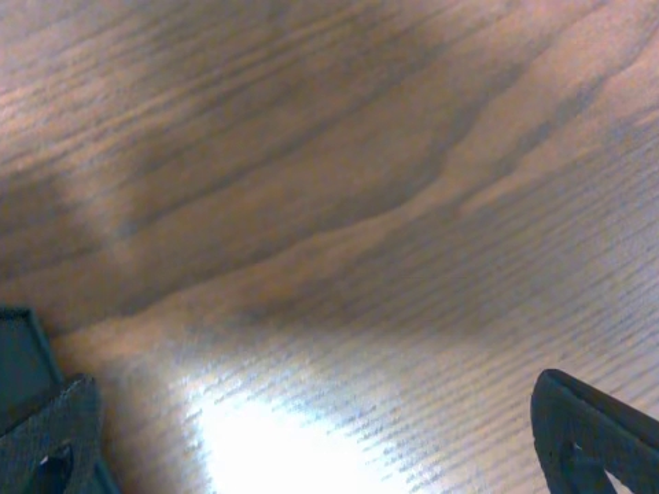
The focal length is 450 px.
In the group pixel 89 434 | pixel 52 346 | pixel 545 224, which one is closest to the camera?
pixel 89 434

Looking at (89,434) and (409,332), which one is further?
(409,332)

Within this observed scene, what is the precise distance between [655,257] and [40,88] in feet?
0.770

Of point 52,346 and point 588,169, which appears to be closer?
point 52,346

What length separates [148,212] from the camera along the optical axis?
15.4cm

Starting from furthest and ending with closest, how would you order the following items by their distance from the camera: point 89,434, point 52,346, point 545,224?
point 545,224 → point 52,346 → point 89,434

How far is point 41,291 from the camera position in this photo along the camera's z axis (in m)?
0.148

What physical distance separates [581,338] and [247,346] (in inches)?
4.70

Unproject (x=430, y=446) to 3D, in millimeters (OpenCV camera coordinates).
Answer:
(35, 69, 155)

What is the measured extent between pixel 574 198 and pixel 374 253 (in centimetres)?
7.9

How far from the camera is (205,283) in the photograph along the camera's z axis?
6.05 inches

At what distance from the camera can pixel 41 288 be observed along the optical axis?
5.85 inches

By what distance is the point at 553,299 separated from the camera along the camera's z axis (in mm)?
165

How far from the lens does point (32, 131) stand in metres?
0.154

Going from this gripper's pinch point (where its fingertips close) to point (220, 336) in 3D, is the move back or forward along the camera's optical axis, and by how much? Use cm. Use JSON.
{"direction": "forward", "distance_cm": 5.8}

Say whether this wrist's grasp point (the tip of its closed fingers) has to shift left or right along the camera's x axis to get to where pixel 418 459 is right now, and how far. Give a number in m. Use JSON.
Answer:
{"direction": "right", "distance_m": 0.035}

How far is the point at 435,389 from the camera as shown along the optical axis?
0.516 ft

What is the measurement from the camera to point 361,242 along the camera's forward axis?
6.31 inches

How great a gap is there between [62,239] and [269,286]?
2.93 inches

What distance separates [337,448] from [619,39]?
0.618 ft

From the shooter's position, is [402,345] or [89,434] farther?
[402,345]

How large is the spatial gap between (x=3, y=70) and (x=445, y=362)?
0.191m

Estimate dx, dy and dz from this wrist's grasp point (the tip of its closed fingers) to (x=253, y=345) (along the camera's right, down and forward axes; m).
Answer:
(-0.022, 0.000, 0.058)

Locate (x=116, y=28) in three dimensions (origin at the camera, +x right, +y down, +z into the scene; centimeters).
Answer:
(-7.9, -8.1, 16.0)

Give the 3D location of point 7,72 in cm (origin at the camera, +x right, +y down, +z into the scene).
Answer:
(-11.7, -6.4, 15.5)

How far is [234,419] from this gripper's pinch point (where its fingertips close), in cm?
6.6

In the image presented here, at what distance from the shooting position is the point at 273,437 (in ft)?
0.494
